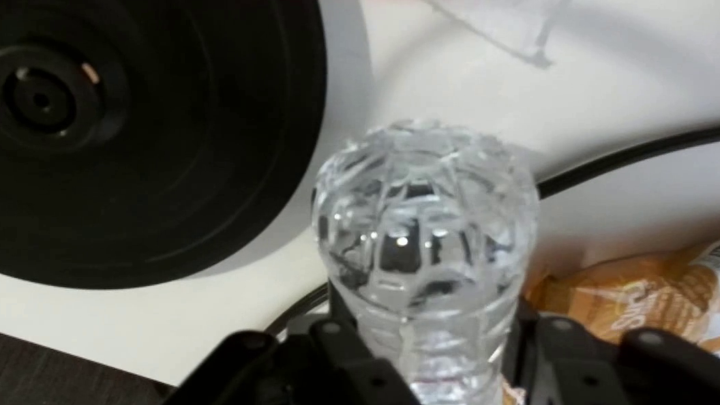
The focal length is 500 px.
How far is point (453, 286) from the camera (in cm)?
14.1
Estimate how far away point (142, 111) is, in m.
0.14
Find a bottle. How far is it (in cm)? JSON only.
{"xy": [427, 196], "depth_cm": 13.5}
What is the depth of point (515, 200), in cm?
13.9
